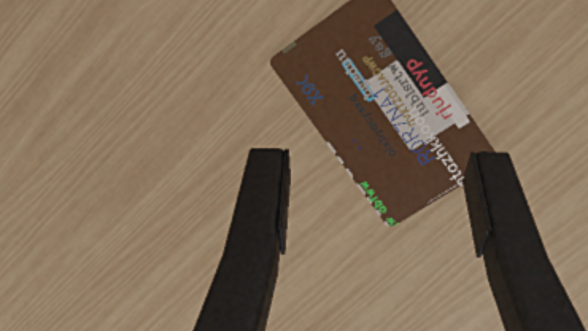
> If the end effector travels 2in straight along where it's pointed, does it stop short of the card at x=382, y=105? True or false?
true
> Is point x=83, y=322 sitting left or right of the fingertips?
Looks like left.
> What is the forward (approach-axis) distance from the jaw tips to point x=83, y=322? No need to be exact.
4cm from the fingertips.
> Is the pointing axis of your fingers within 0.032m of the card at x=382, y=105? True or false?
false
